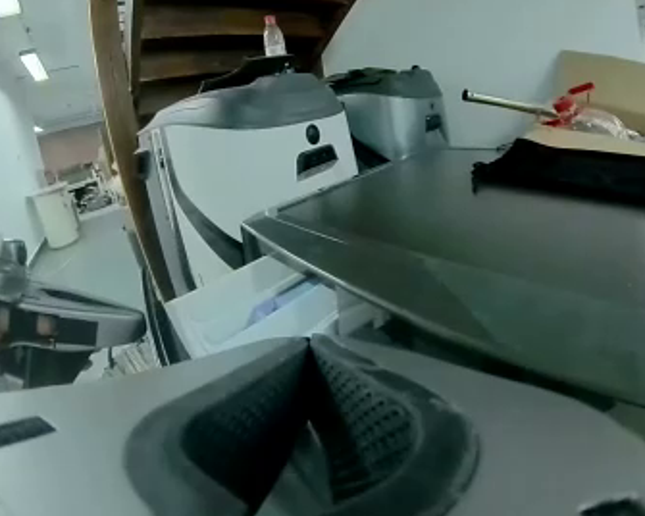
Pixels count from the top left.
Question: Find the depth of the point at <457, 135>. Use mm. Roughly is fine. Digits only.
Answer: 1398

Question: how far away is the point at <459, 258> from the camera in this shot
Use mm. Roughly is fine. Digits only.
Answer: 225

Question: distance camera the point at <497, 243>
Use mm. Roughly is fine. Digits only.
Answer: 233

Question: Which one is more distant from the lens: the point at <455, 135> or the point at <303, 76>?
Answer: point at <455, 135>

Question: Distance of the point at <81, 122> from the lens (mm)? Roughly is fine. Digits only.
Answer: 4194

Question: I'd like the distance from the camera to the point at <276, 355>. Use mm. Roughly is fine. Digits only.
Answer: 100

